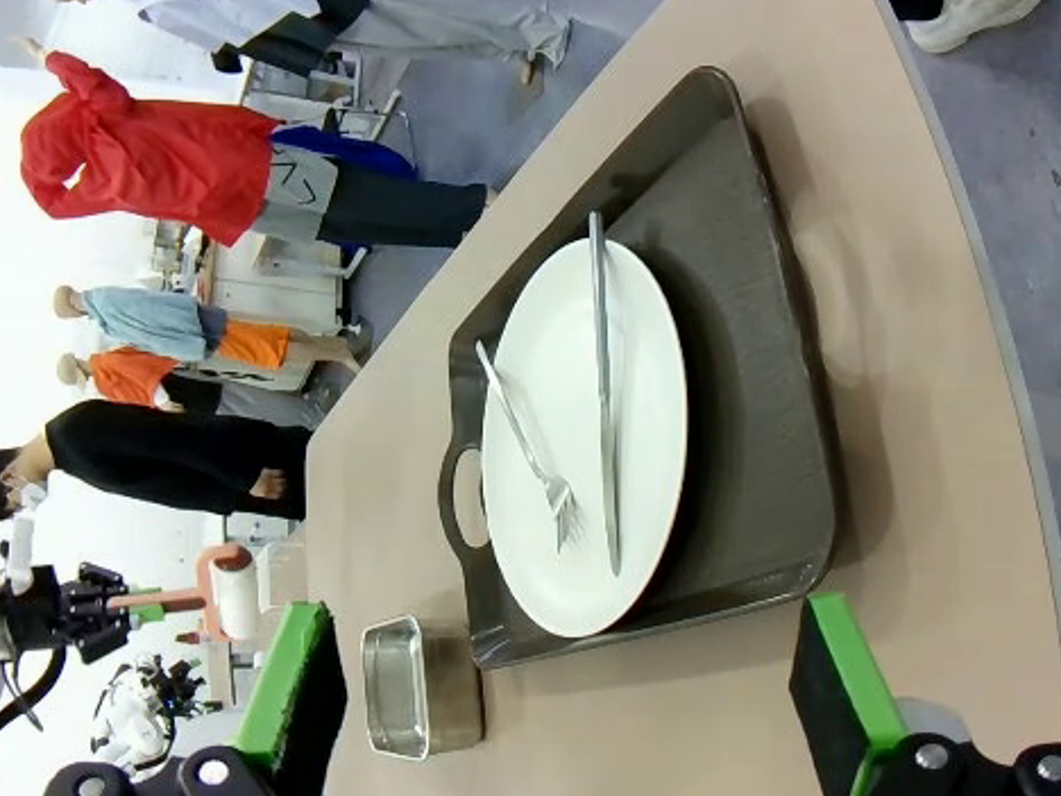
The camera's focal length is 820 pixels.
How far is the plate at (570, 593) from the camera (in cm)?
52.5
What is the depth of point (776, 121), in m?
0.422
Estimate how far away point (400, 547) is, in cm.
87.5
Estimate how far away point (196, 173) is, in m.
1.956
